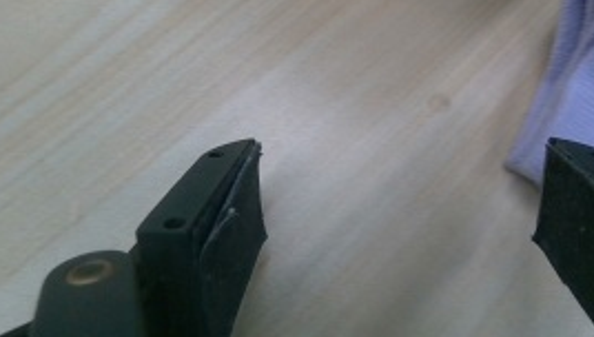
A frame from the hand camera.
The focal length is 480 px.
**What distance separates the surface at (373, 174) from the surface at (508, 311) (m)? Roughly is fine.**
0.05 meters

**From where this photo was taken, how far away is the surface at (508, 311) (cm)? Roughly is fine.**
11 centimeters

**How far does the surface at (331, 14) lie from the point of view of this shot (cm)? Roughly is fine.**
14 centimeters

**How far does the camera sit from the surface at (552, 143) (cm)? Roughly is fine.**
9 centimeters

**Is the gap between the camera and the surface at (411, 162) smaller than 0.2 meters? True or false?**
True

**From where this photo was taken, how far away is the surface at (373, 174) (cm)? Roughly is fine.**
12 centimeters

